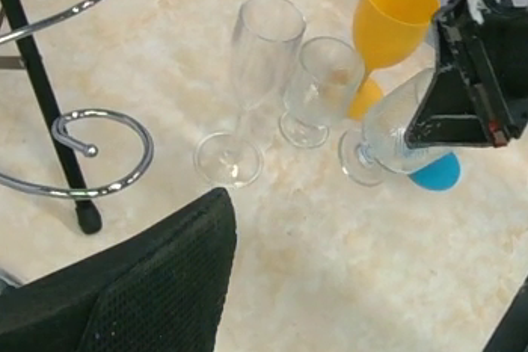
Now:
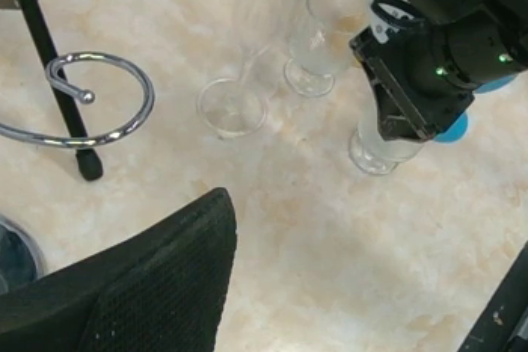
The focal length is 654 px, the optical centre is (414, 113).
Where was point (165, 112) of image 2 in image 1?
[162, 165]
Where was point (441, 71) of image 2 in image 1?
moved
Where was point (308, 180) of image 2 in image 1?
[303, 230]
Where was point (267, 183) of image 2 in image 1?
[263, 234]
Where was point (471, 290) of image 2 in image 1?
[466, 337]
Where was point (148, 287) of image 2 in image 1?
on the gripper
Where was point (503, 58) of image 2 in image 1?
moved
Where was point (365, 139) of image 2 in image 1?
[359, 189]
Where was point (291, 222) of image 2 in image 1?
[287, 272]
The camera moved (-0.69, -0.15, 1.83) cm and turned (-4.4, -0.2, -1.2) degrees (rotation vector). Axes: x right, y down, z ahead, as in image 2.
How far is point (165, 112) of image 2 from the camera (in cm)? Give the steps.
In image 1: (162, 165)
Lens distortion: small
Corrected for the turn = (162, 165) rotated by (4.4, 0.2, 1.2) degrees = (165, 109)
Disparity in y = 109 - 112 = -3 px, too small to triangulate
Estimated depth ≈ 62.6 cm
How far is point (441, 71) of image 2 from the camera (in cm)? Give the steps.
In image 1: it moved, so can't triangulate
Estimated depth ≈ 46.4 cm
